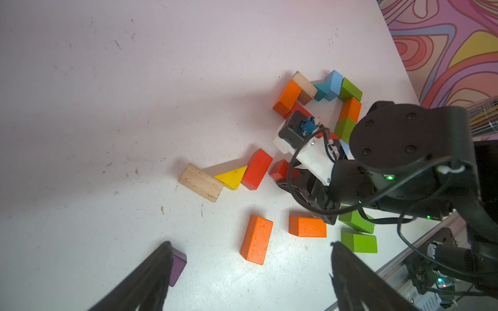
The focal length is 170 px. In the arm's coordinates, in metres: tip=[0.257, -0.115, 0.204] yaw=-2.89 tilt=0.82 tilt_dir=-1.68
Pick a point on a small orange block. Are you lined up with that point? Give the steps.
Small orange block: pixel (255, 245)
Spot straight below the gripper: (204, 223)
Offset right in the picture ≈ 0.071 m
Offset up in the picture ≈ -0.030 m
Picture right, in the arm's axes = (cos(yaw), sin(yaw)) = (cos(-2.89), sin(-2.89)) = (-0.969, -0.249)
Picture up, in the arm's axes = (-sin(yaw), cos(yaw)) = (0.249, -0.969)
Move = offset right * picture right + offset up * picture up = 0.071 * (-0.969, -0.249) + (-0.030) * (0.249, -0.969) = (-0.076, 0.011) m
Goal = tip + move = (0.257, -0.115) + (-0.076, 0.011) = (0.181, -0.104) m
Length of the move = sqrt((-0.076)^2 + 0.011^2) = 0.077 m
Lined up (within 0.02 m)? 0.077 >= 0.02, so no
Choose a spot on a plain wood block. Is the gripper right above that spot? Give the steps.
Plain wood block: pixel (196, 179)
Spot straight below the gripper: (204, 223)
Offset right in the picture ≈ -0.020 m
Offset up in the picture ≈ 0.057 m
Picture right, in the arm's axes = (cos(yaw), sin(yaw)) = (cos(-2.89), sin(-2.89)) = (-0.969, -0.249)
Picture up, in the arm's axes = (-sin(yaw), cos(yaw)) = (0.249, -0.969)
Move = offset right * picture right + offset up * picture up = -0.020 * (-0.969, -0.249) + 0.057 * (0.249, -0.969) = (0.034, -0.050) m
Goal = tip + move = (0.257, -0.115) + (0.034, -0.050) = (0.291, -0.165) m
Length of the move = sqrt(0.034^2 + (-0.050)^2) = 0.060 m
Lined up (within 0.02 m)? 0.060 >= 0.02, so no
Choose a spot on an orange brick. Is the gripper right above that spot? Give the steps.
Orange brick: pixel (289, 95)
Spot straight below the gripper: (204, 223)
Offset right in the picture ≈ 0.142 m
Offset up in the picture ≈ 0.218 m
Picture right, in the arm's axes = (cos(yaw), sin(yaw)) = (cos(-2.89), sin(-2.89)) = (-0.969, -0.249)
Picture up, in the arm's axes = (-sin(yaw), cos(yaw)) = (0.249, -0.969)
Move = offset right * picture right + offset up * picture up = 0.142 * (-0.969, -0.249) + 0.218 * (0.249, -0.969) = (-0.083, -0.247) m
Goal = tip + move = (0.257, -0.115) + (-0.083, -0.247) = (0.174, -0.362) m
Length of the move = sqrt((-0.083)^2 + (-0.247)^2) = 0.261 m
Lined up (within 0.02 m)? 0.261 >= 0.02, so no
